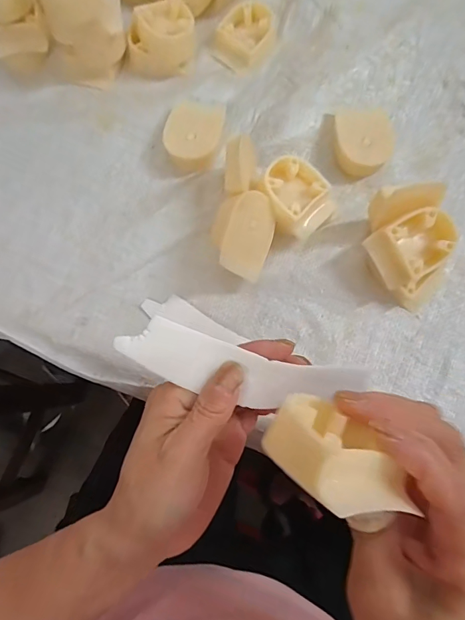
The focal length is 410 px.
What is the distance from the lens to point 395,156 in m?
0.38

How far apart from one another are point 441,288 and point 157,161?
27.2 cm

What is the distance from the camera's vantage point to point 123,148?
0.38 meters

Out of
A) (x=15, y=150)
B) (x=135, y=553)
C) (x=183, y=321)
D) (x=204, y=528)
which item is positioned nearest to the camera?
(x=135, y=553)

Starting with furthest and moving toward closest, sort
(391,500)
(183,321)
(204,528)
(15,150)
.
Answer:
1. (15,150)
2. (183,321)
3. (204,528)
4. (391,500)

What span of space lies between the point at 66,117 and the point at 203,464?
346 mm

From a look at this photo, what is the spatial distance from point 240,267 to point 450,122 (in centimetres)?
25.2

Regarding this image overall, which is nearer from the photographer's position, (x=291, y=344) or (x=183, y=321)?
(x=291, y=344)

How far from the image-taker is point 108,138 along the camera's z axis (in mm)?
386

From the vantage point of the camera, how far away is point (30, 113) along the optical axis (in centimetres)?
39.1

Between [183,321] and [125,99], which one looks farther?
[125,99]

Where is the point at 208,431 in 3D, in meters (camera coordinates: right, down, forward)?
(-0.012, 0.061, 0.207)

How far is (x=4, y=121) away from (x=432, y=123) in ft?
1.30

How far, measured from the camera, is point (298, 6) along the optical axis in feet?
1.35

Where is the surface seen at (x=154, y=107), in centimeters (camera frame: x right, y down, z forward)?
(-7.3, -18.9, 39.2)

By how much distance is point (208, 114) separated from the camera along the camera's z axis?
371 mm

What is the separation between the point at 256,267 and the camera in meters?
0.33

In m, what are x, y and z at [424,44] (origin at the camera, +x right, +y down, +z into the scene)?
(0.180, -0.248, 0.396)

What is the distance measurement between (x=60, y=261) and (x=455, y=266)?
0.34m

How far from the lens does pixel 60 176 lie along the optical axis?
14.75 inches

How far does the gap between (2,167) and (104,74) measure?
132 mm

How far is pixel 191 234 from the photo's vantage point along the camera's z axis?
0.36 meters
